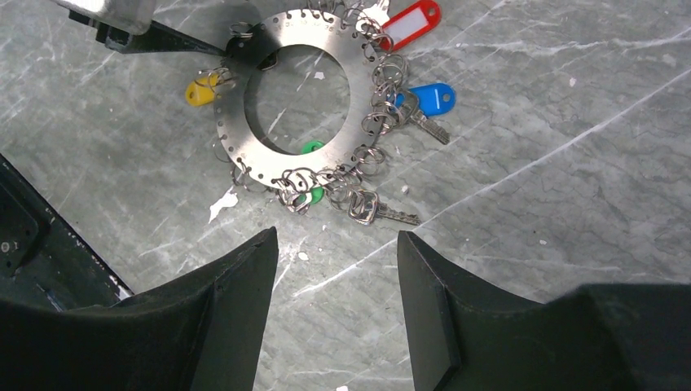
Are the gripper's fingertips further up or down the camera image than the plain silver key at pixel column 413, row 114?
down
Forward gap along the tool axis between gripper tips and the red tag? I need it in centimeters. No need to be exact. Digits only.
18
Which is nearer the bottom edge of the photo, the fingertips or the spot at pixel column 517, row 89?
the fingertips
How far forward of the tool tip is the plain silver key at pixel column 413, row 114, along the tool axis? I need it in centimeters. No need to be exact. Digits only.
13
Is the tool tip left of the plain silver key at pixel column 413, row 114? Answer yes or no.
yes
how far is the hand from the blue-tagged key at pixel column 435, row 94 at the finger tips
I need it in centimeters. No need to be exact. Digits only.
15
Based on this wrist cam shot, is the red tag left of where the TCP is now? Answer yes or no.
no
